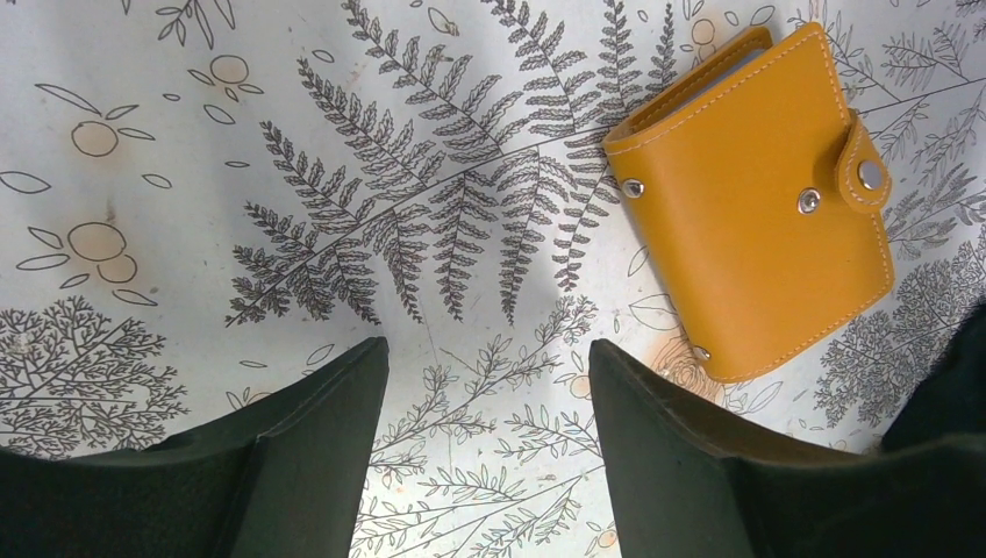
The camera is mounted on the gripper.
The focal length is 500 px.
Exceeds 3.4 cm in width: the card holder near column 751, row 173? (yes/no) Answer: yes
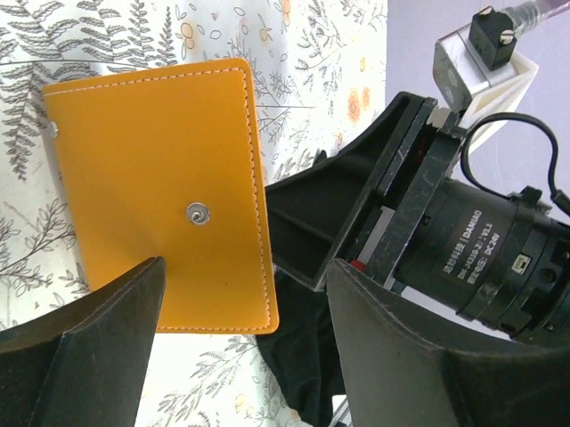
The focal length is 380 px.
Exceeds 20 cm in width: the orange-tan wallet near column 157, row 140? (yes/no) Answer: no
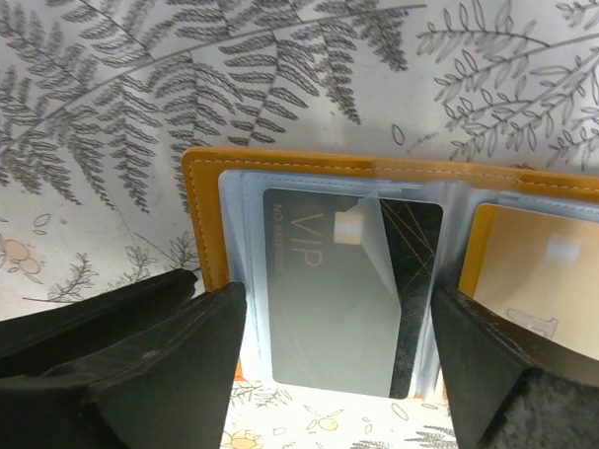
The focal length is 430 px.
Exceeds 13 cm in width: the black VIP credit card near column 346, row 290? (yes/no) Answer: no
